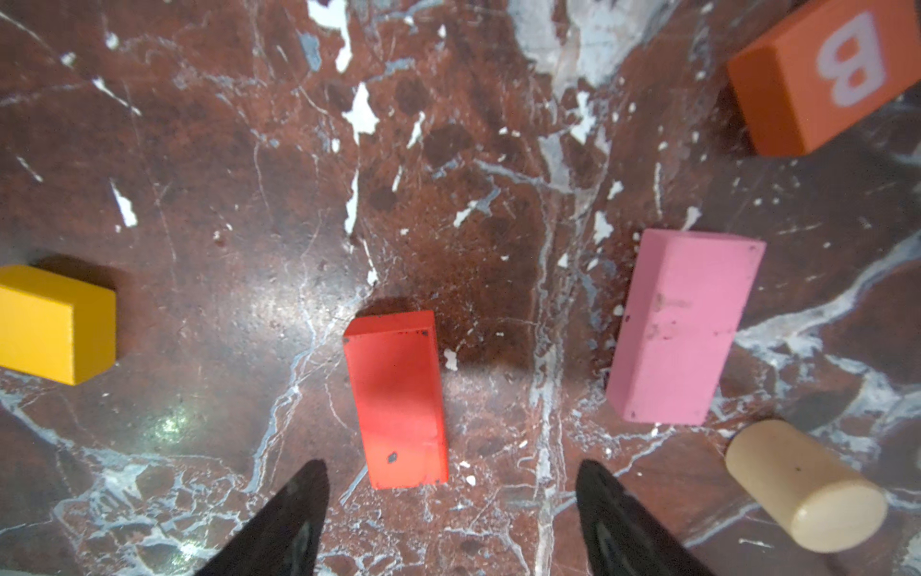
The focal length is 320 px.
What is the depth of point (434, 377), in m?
0.11
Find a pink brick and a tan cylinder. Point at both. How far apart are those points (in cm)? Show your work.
Pink brick: at (695, 270), depth ≈ 9.6 cm
Tan cylinder: at (823, 502), depth ≈ 10.4 cm
Difference across the image ≈ 8.4 cm
Depth difference = 10.4 - 9.6 = 0.8 cm
Total distance = sqrt(difference across the image^2 + depth difference^2) = sqrt(8.4^2 + 0.8^2) = 8.4 cm
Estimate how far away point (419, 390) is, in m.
0.11
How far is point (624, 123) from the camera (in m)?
0.10
